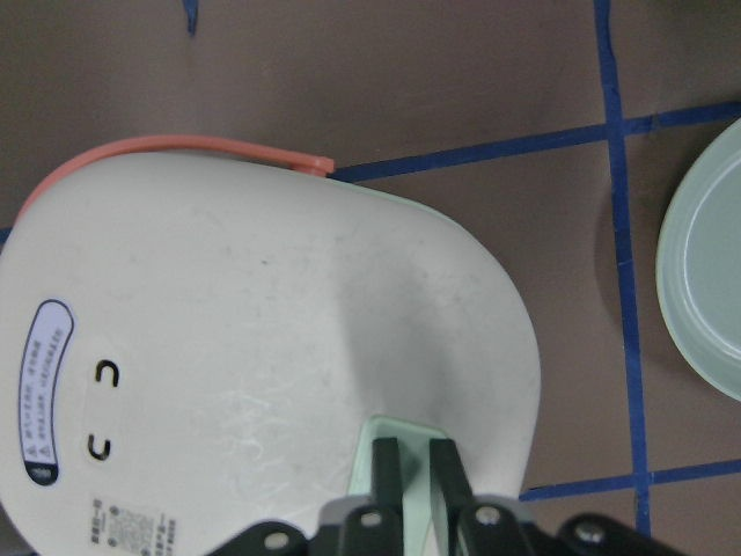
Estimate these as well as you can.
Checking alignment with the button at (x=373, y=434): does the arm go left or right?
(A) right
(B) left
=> B
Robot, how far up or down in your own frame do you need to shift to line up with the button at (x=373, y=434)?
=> up: 0.4 inches
